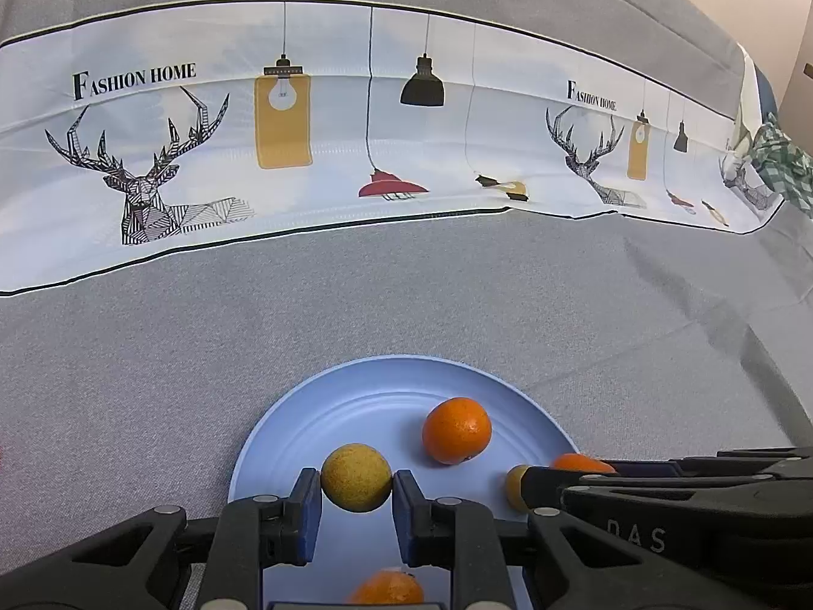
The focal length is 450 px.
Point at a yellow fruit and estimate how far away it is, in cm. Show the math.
Location: (356, 477)
Edges: (356, 443), (356, 512)
Apparent size = 512 − 443 = 69 px
Physical size ≈ 2.4 cm
Distance = focal length × physical size ÷ apparent size = 450 × 2.4 ÷ 69 = 15.7 cm
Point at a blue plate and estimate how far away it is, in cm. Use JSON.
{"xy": [274, 426], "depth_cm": 23.6}
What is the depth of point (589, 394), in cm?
31.3
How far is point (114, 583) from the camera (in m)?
0.06
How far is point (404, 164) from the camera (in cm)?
49.0
